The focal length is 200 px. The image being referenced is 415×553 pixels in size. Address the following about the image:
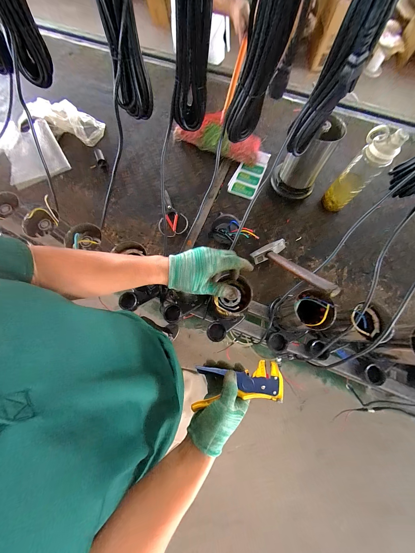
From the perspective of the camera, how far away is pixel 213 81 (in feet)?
2.95

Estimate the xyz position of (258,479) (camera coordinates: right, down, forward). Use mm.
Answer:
(291, 1155, 1125)

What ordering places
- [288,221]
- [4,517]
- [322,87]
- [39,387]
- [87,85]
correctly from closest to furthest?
[4,517]
[39,387]
[322,87]
[288,221]
[87,85]

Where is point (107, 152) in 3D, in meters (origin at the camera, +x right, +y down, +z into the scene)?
(-0.415, -0.512, 0.818)

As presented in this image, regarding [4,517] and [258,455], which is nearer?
[4,517]

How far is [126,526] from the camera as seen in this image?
26.4 centimetres

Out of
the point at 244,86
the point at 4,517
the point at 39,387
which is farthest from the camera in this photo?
the point at 244,86

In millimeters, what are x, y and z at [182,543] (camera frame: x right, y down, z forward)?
(-132, 1394, 1030)

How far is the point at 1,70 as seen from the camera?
0.46 metres

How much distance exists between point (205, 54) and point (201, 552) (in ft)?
6.33

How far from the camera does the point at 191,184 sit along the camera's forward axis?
75.2 cm

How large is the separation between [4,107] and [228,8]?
107.0 centimetres

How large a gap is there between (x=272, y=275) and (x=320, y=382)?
1.03 metres

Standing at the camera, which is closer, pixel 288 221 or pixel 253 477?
pixel 288 221

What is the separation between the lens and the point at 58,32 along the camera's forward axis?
0.90m

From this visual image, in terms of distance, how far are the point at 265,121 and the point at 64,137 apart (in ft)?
2.71

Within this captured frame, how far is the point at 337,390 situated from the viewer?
1211 millimetres

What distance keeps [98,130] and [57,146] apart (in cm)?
16.3

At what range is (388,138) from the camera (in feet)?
1.60

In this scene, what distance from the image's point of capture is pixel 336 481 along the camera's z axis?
3.553 ft

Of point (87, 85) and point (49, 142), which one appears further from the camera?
point (87, 85)

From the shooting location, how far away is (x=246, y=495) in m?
1.10

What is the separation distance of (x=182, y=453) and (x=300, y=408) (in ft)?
3.98
